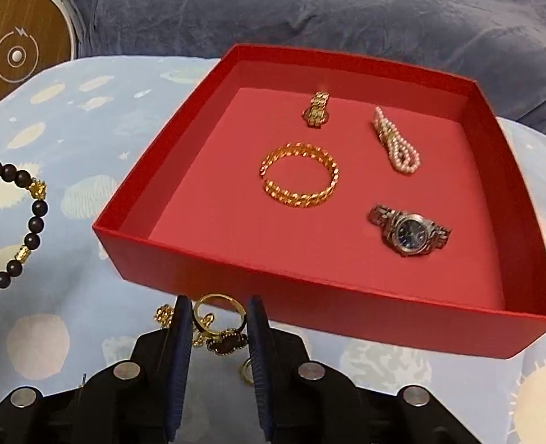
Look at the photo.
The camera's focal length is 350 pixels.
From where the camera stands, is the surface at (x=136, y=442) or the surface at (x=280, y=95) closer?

The surface at (x=136, y=442).

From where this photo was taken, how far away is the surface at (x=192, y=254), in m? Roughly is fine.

0.14 meters.

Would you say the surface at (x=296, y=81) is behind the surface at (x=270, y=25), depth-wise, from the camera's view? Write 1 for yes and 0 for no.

0

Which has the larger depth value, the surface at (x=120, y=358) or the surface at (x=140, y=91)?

The surface at (x=140, y=91).

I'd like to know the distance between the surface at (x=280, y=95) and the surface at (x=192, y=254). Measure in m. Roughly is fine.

0.23 meters.

